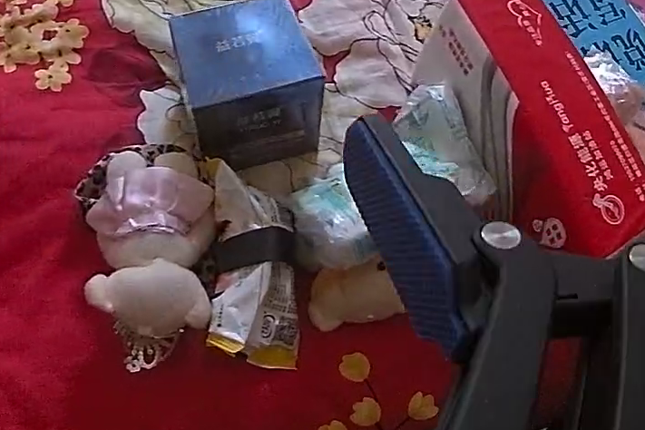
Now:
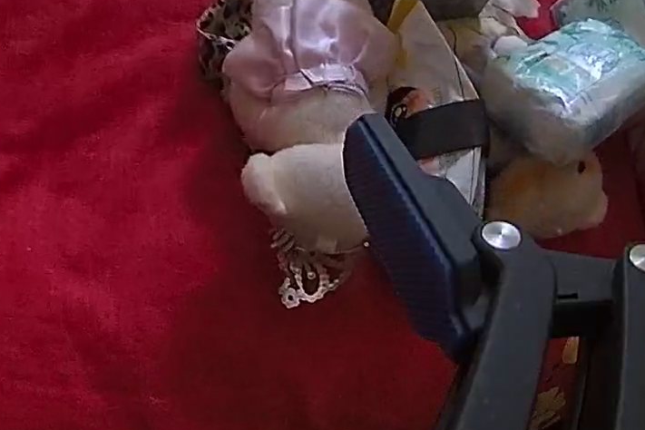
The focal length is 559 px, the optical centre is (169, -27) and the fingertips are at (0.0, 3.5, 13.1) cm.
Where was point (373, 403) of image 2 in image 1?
out of view
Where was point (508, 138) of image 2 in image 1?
[310, 250]
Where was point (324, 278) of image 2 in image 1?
[158, 353]
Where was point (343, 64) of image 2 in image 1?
[158, 213]
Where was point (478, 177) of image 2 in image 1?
[274, 281]
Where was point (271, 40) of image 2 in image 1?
[110, 201]
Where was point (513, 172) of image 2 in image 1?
[323, 273]
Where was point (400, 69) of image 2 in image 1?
[217, 208]
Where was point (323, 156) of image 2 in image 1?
[136, 275]
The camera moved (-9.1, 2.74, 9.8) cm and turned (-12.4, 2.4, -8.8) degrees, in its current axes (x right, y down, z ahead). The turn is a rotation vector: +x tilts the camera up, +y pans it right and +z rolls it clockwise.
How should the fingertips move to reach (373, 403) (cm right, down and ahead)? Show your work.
Same point in image 1: out of view, so can't triangulate
Estimated depth ≈ 14.8 cm
Right of the camera ≈ 7.4 cm
Down from the camera ≈ 15.6 cm
Offset = (right, down, depth) - fingertips = (7.4, 15.6, 14.8) - (0.0, 3.5, 13.1) = (7.4, 12.1, 1.7) cm
Between the fingers? no
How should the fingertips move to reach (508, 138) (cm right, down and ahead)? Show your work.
Same point in image 1: (310, 250)
Lens distortion: too large to triangulate
Estimated depth ≈ 18.3 cm
Right of the camera ≈ 13.3 cm
Down from the camera ≈ 6.5 cm
Offset = (right, down, depth) - fingertips = (13.3, 6.5, 18.3) - (0.0, 3.5, 13.1) = (13.3, 3.0, 5.2) cm
Between the fingers? no
